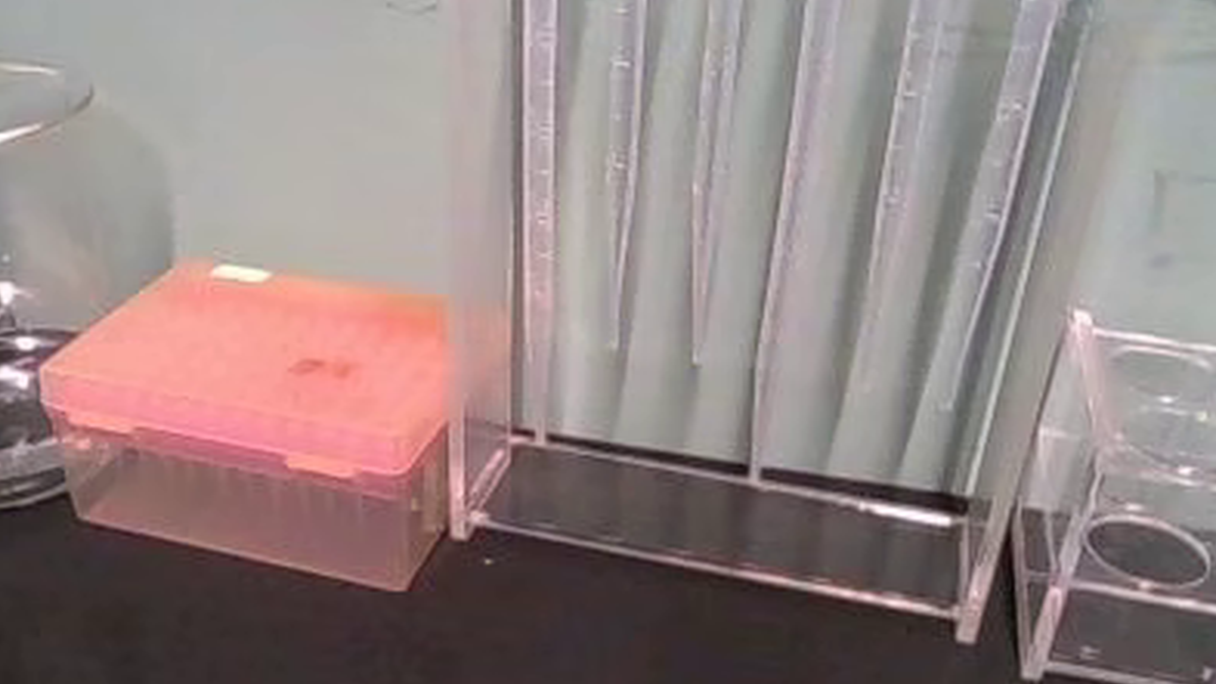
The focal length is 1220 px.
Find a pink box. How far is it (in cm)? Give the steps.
Location: (249, 413)
Endpoints: (40, 381), (443, 449)
Span in the image = sqrt((443 - 40)^2 + (449 - 381)^2) = 409 px
Physical span ≈ 11.8 cm
Depth = focal length * physical span / span in the image = 1220 * 11.8 / 409 = 35.2 cm
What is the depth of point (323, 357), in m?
0.361
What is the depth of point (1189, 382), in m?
0.333
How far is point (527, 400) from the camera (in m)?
0.408
